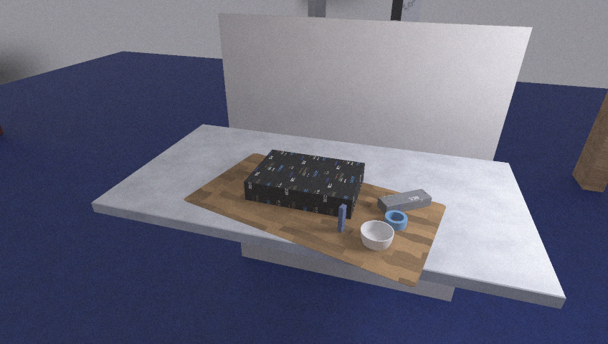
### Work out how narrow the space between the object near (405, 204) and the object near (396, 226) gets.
About 0.8 centimeters

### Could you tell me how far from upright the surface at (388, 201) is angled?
About 89 degrees

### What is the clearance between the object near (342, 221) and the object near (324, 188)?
About 3.4 centimeters

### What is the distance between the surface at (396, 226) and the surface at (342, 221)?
About 11.5 centimeters

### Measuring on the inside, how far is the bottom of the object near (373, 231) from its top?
About 2.3 centimeters

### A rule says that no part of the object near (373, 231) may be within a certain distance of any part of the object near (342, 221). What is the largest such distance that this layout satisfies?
About 3.7 centimeters

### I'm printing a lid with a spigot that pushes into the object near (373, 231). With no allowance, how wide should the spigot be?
About 6.2 centimeters

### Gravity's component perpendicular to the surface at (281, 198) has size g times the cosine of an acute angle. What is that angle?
About 90 degrees

